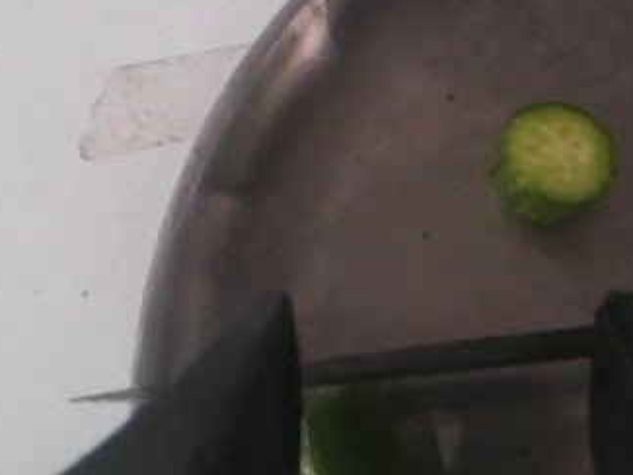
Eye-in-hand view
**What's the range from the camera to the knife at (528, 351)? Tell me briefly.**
Maybe 19.7 cm.

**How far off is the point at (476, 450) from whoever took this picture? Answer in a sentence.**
I'd say 19.3 cm.

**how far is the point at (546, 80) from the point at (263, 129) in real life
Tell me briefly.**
6.5 cm

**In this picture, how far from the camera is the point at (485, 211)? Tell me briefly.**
Estimated at 20.5 cm.

